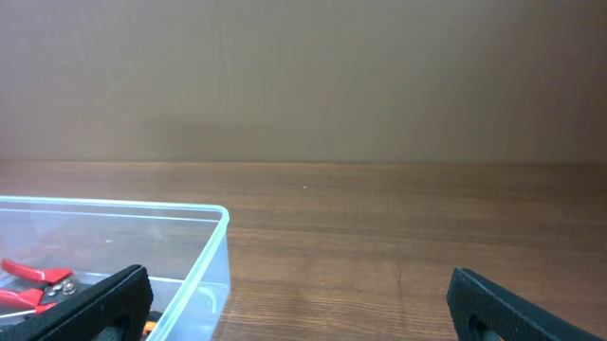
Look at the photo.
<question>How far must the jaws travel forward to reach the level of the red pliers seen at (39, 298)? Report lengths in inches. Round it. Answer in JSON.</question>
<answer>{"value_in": 6}</answer>
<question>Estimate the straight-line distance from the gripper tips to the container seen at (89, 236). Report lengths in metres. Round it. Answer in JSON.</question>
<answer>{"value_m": 0.35}</answer>
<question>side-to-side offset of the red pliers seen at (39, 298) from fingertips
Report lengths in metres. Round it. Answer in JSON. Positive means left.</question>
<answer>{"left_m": 0.27}</answer>
